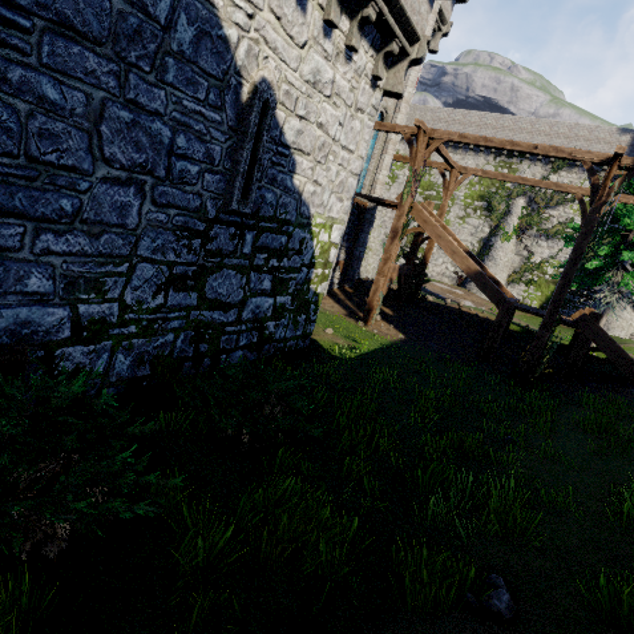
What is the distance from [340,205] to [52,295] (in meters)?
7.64

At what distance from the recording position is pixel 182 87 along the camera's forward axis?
600 cm

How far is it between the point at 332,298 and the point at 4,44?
55.6ft

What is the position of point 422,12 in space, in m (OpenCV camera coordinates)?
(2.51, -7.37, 10.43)

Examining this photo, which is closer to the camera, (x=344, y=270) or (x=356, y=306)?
(x=356, y=306)

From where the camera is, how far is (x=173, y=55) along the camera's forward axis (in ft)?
18.7

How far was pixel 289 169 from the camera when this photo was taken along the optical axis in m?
8.82

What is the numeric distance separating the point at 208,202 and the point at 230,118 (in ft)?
4.63

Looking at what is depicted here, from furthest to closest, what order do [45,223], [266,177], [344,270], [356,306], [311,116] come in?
1. [344,270]
2. [356,306]
3. [311,116]
4. [266,177]
5. [45,223]

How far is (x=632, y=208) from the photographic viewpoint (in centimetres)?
1929

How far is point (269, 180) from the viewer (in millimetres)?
8389

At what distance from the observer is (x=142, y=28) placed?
5.22 meters

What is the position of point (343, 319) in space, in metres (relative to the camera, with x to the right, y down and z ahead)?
(1.04, 0.09, 17.57)

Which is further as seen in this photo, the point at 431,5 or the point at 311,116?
the point at 431,5

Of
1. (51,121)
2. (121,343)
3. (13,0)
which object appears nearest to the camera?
(13,0)

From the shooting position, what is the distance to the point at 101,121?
5.18 m

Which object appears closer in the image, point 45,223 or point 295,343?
point 45,223

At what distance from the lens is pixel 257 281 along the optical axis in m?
9.24

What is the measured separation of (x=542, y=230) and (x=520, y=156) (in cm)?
719

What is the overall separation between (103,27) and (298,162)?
15.4 ft

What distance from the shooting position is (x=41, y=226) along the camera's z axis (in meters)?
5.00

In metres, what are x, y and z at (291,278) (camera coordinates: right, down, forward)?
(-0.65, -0.96, 10.45)

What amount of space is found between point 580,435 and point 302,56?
403 inches
